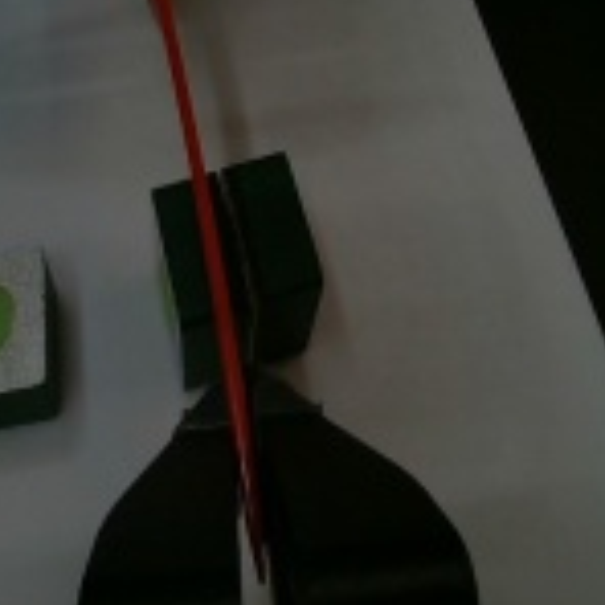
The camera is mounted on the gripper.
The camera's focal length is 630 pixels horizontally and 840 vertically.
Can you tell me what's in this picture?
A dim view of my black gripper jaws near dark green blocks on a pale surface, with a thin red object running across the middle and a white-faced block with a green spot at the left edge.

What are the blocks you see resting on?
They are resting on a pale, flat surface.

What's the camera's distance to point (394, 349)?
7.8 in

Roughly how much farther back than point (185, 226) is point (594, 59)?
3.6 in

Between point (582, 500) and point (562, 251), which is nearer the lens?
point (582, 500)

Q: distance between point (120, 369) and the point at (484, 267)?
4.7 in

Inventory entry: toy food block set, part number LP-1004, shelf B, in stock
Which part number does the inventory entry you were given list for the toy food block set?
The part number is LP-1004.

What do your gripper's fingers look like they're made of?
They look like black plastic or rubber.

